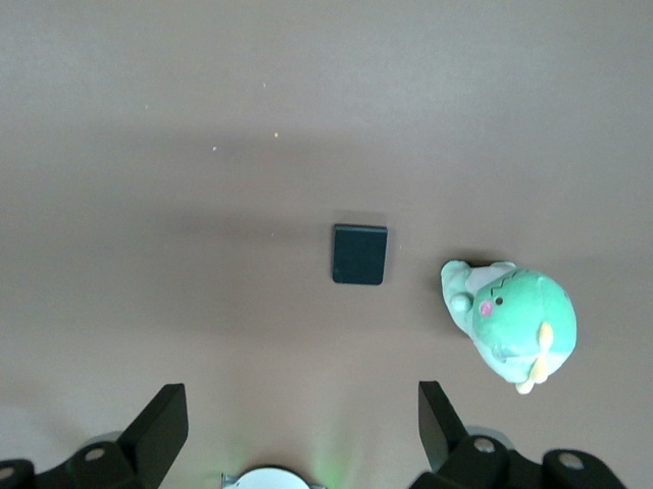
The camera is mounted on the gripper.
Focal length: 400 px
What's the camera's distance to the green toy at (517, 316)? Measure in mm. It's roughly 391 millimetres from the lens.
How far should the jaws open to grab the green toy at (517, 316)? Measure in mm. About 103 millimetres across.
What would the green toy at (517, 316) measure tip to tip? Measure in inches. I make the green toy at (517, 316) about 5.9 inches.
